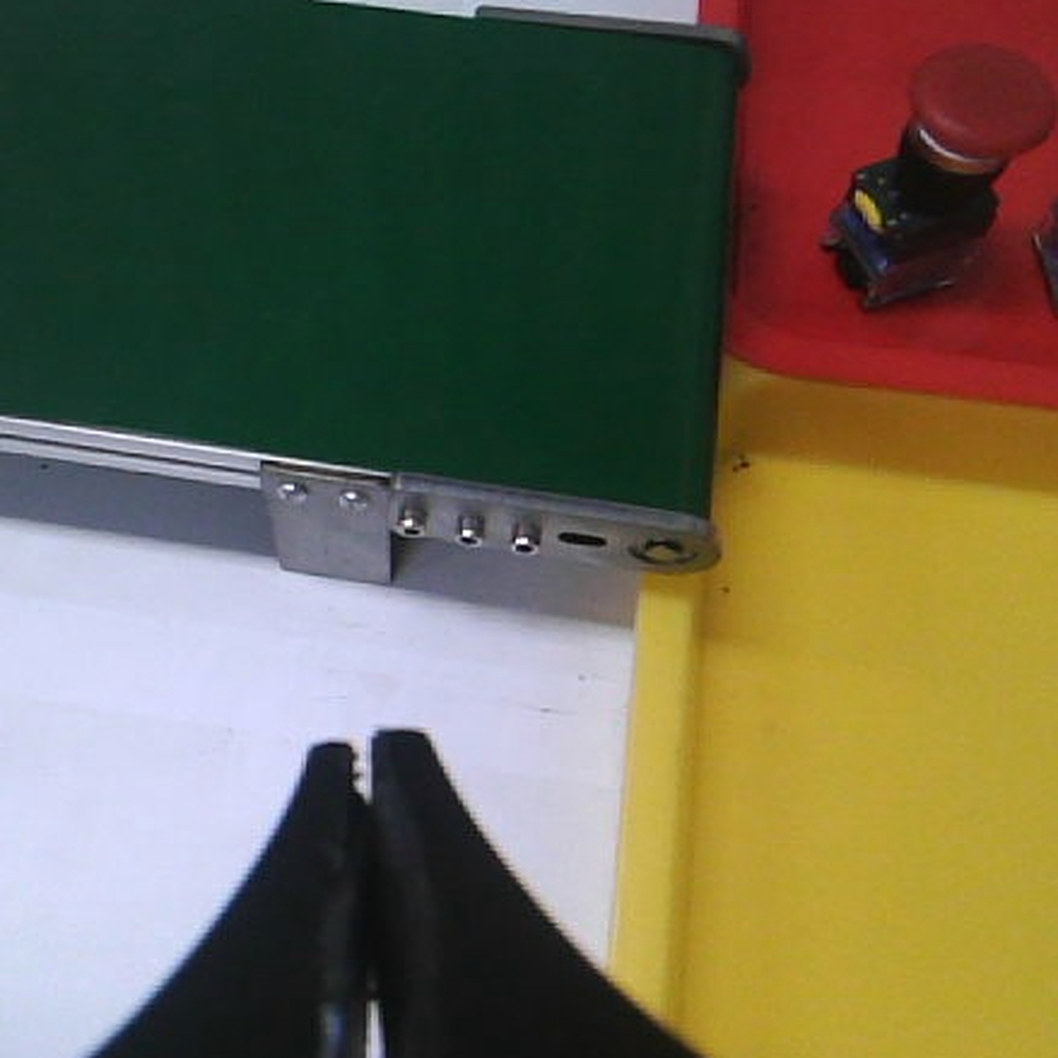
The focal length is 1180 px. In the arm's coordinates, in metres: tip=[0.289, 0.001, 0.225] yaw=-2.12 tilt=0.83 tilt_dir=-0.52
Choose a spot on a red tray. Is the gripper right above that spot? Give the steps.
Red tray: at (798, 268)
Where the gripper would land: (420, 1006)
Gap right in the image ≈ 0.129 m
Gap up in the image ≈ 0.218 m
Image right, in the arm's axes = (cos(yaw), sin(yaw)) = (cos(-2.12), sin(-2.12)) = (-0.522, -0.853)
Image up, in the arm's axes = (-sin(yaw), cos(yaw)) = (0.853, -0.522)
Move = gap right · image right + gap up · image up = 0.129 · (-0.522, -0.853) + 0.218 · (0.853, -0.522) = (0.119, -0.224) m
Goal = tip + move = (0.289, 0.001) + (0.119, -0.224) = (0.408, -0.223) m
Length of the move = √(0.119² + (-0.224)²) = 0.254 m
Lined up (within 0.02 m)? 0.254 ≥ 0.02, so no
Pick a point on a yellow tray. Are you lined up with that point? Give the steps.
Yellow tray: at (900, 755)
Where the gripper would land: (420, 1006)
Gap right in the image ≈ 0.130 m
Gap up in the image ≈ 0.061 m
Image right, in the arm's axes = (cos(yaw), sin(yaw)) = (cos(-2.12), sin(-2.12)) = (-0.522, -0.853)
Image up, in the arm's axes = (-sin(yaw), cos(yaw)) = (0.853, -0.522)
Move = gap right · image right + gap up · image up = 0.130 · (-0.522, -0.853) + 0.061 · (0.853, -0.522) = (-0.016, -0.143) m
Goal = tip + move = (0.289, 0.001) + (-0.016, -0.143) = (0.273, -0.142) m
Length of the move = √((-0.016)² + (-0.143)²) = 0.144 m
Lined up (within 0.02 m)? 0.144 ≥ 0.02, so no
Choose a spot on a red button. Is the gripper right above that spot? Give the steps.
Red button: at (974, 100)
Where the gripper would land: (420, 1006)
Gap right in the image ≈ 0.153 m
Gap up in the image ≈ 0.211 m
Image right, in the arm's axes = (cos(yaw), sin(yaw)) = (cos(-2.12), sin(-2.12)) = (-0.522, -0.853)
Image up, in the arm's axes = (-sin(yaw), cos(yaw)) = (0.853, -0.522)
Move = gap right · image right + gap up · image up = 0.153 · (-0.522, -0.853) + 0.211 · (0.853, -0.522) = (0.100, -0.241) m
Goal = tip + move = (0.289, 0.001) + (0.100, -0.241) = (0.389, -0.240) m
Length of the move = √(0.100² + (-0.241)²) = 0.261 m
Lined up (within 0.02 m)? 0.261 ≥ 0.02, so no
